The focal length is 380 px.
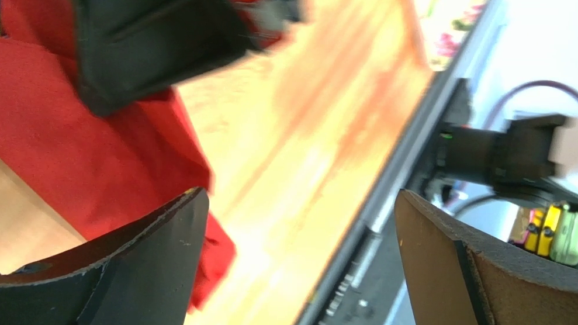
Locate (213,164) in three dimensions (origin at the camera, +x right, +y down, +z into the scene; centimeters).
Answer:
(-4.3, 0.1, 21.8)

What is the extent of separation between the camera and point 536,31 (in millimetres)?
576

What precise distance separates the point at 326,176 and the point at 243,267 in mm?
98

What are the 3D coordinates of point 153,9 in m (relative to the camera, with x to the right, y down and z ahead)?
(-0.044, -0.050, 0.122)

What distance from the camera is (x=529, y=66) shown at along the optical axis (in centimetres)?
61.8

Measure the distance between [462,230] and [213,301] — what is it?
0.178 m

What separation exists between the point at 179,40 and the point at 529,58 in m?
0.661

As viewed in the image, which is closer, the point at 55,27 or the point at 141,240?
the point at 141,240

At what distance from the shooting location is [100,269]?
0.246 feet

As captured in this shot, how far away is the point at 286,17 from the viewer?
0.335 ft

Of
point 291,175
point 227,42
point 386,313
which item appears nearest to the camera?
point 227,42

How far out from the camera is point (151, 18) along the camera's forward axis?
12.3 cm

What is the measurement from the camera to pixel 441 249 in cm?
9.8

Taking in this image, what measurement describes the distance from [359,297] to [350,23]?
0.254m

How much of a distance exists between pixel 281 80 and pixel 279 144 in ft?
0.137

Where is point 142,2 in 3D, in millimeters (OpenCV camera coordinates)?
(-48, -52, 123)

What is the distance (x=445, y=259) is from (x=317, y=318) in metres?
0.259

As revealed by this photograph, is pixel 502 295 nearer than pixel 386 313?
Yes

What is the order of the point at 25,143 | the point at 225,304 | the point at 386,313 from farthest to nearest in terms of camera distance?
1. the point at 386,313
2. the point at 225,304
3. the point at 25,143

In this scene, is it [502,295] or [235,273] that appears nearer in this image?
[502,295]

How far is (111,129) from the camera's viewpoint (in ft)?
0.557

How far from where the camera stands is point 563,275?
0.228ft

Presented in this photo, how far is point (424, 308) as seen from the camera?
113 mm
